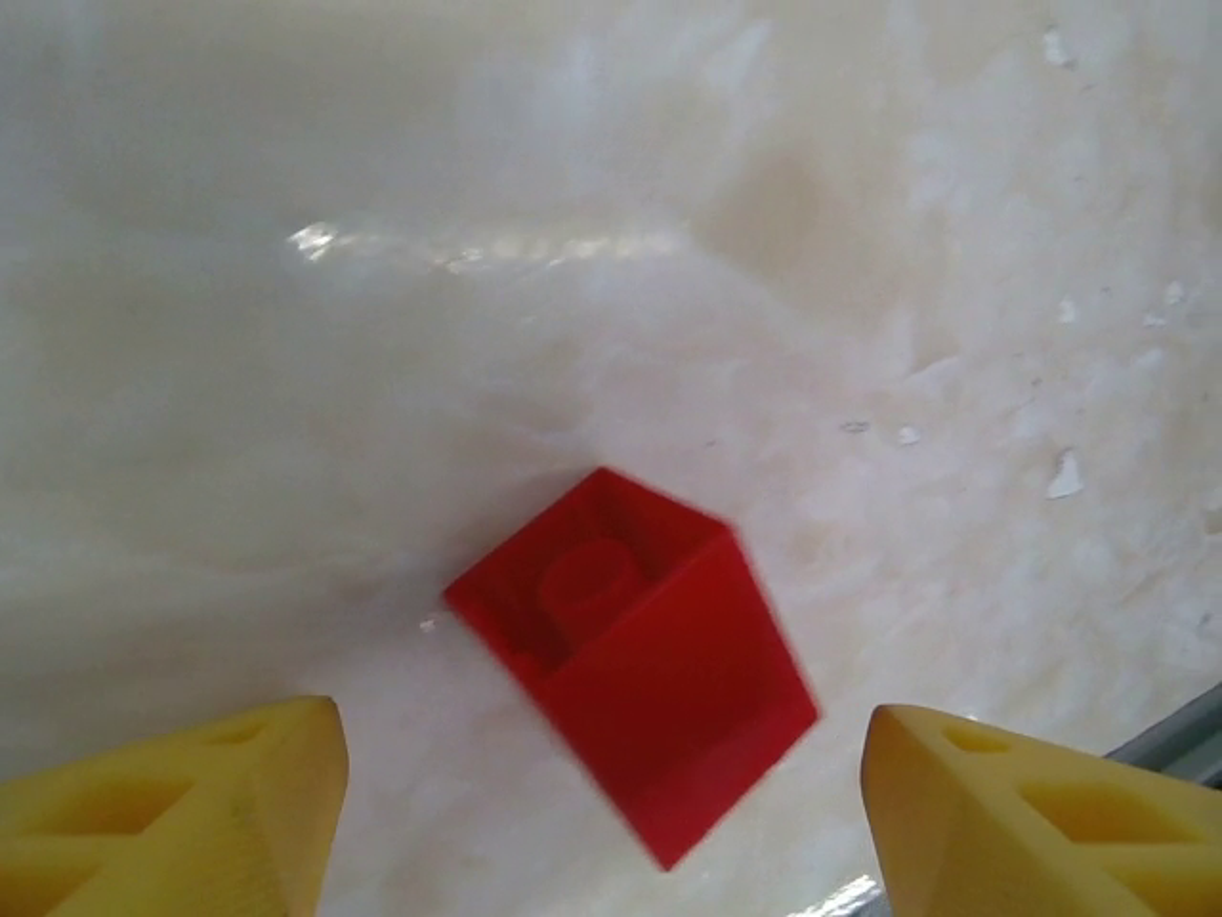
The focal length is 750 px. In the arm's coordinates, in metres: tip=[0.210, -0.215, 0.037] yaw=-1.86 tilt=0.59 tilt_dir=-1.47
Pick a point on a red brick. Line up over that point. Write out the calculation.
Red brick: pixel (640, 660)
Where the gripper would land: (604, 739)
Error right in the picture ≈ 0.003 m
Error up in the picture ≈ 0.012 m
Picture right, in the arm's axes = (cos(yaw), sin(yaw)) = (cos(-1.86), sin(-1.86)) = (-0.285, -0.958)
Picture up, in the arm's axes = (-sin(yaw), cos(yaw)) = (0.958, -0.285)
Move = error right * picture right + error up * picture up = 0.003 * (-0.285, -0.958) + 0.012 * (0.958, -0.285) = (0.011, -0.006) m
New position = tip + move = (0.210, -0.215) + (0.011, -0.006) = (0.221, -0.221) m
Distance to move = sqrt(0.011^2 + (-0.006)^2) = 0.013 m
Lined up before the move (within 0.02 m)? 0.013 < 0.02, so yes
